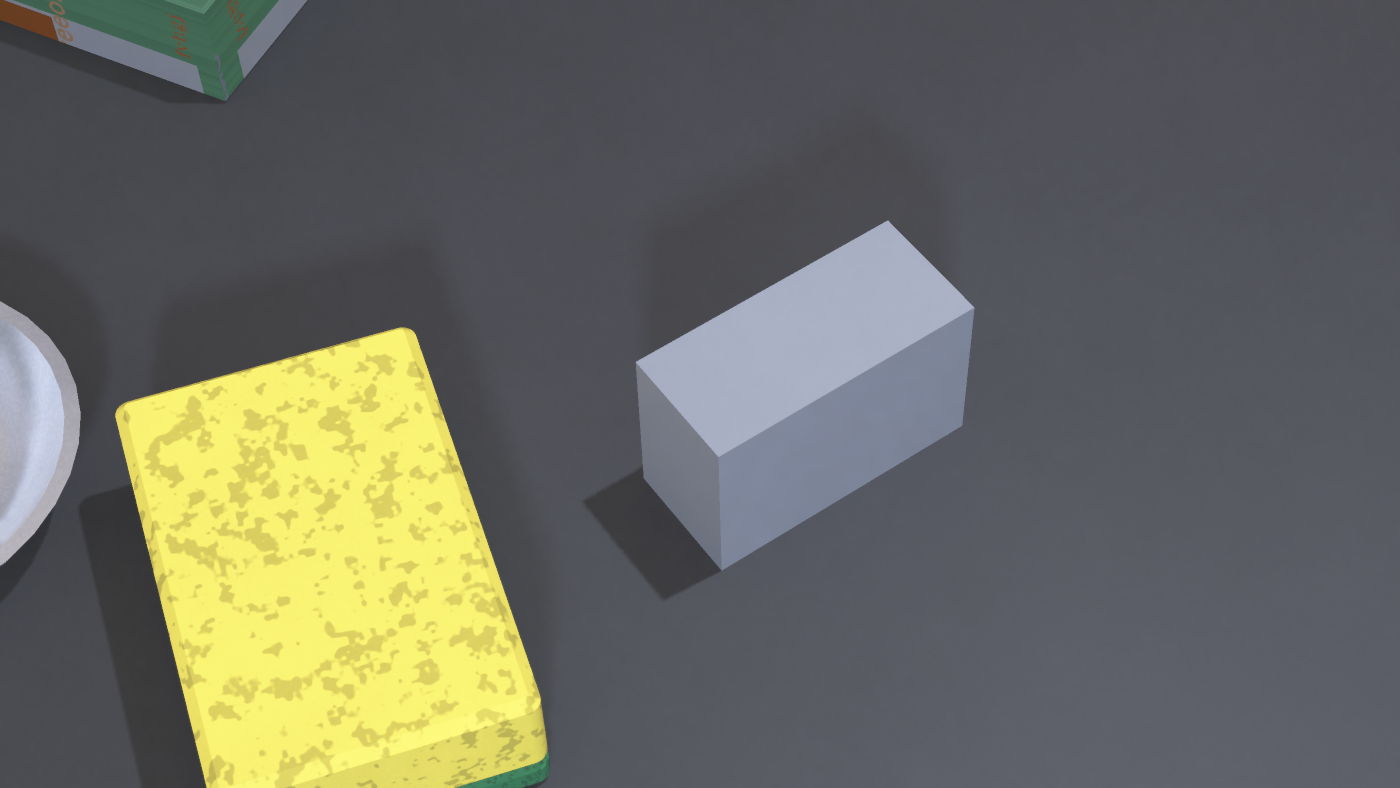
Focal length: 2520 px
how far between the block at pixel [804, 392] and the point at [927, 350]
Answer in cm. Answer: 2.6 centimetres
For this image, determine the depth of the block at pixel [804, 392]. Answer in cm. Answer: 44.1 centimetres
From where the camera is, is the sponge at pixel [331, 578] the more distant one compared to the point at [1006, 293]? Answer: no
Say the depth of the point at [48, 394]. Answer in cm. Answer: 47.5 centimetres
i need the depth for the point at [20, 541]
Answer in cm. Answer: 45.1 centimetres
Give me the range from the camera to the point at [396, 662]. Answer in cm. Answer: 42.1 centimetres
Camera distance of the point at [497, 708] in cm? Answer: 41.5 centimetres
